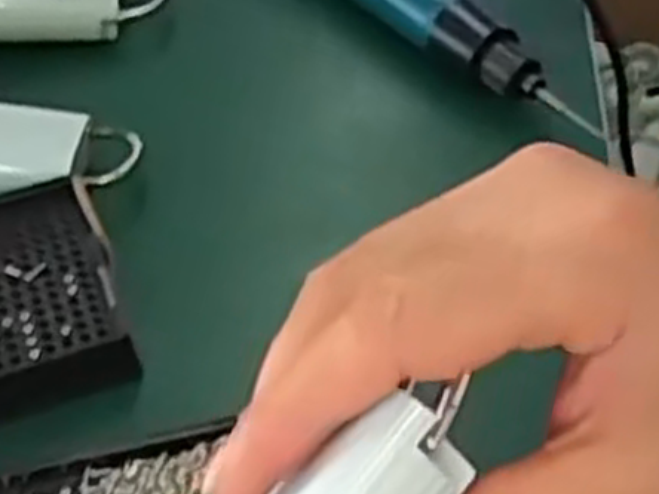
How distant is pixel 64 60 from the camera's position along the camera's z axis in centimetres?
54.0

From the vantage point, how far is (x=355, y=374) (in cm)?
22.2

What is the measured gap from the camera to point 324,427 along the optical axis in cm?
22.4

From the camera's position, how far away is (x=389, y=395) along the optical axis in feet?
0.735

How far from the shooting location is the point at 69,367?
39.4cm

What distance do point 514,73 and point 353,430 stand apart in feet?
0.943

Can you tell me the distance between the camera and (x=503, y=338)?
0.222 metres

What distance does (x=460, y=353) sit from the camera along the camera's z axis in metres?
0.223

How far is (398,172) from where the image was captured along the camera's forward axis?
0.494 metres

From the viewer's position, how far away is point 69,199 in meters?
0.446

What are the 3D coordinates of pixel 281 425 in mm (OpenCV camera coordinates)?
(-9, 35, 224)

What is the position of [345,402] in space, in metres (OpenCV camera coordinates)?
(0.003, 0.031, 0.223)

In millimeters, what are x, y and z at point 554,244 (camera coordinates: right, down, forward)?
(45, -1, 222)
